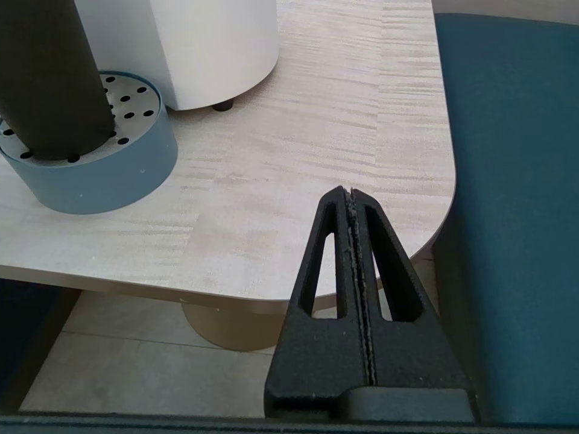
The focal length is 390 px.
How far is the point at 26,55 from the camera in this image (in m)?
0.225

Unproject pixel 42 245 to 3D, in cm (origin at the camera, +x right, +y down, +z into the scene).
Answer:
(-18.0, 2.1, 29.7)

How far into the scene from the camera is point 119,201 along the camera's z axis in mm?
312

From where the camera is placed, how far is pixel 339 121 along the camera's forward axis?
0.379 meters

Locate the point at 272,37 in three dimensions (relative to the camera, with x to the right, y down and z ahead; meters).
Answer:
(-0.016, -0.180, 0.393)

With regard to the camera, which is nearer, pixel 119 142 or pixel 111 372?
pixel 119 142

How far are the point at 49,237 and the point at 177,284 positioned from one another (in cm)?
11.1

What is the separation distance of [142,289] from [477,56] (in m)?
1.077

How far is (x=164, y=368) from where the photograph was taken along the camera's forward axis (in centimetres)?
99.4

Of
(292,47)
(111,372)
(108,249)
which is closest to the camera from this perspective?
(108,249)

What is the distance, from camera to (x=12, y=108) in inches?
9.82

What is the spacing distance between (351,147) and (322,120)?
0.154 feet

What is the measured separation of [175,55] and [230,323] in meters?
0.811

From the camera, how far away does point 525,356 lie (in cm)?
52.6

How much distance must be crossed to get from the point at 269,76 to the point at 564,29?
3.749 ft

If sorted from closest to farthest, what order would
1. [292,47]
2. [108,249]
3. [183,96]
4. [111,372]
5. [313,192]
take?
1. [108,249]
2. [313,192]
3. [183,96]
4. [292,47]
5. [111,372]

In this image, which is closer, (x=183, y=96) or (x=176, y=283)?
(x=176, y=283)

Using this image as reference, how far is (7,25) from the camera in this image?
21.2cm

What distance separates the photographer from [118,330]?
1.065 meters

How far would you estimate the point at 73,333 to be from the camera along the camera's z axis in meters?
1.068

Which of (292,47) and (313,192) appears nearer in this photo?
(313,192)

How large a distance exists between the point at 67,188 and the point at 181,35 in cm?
14.6

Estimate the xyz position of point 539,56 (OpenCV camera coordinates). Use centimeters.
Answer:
(67.6, -43.4, 101.5)
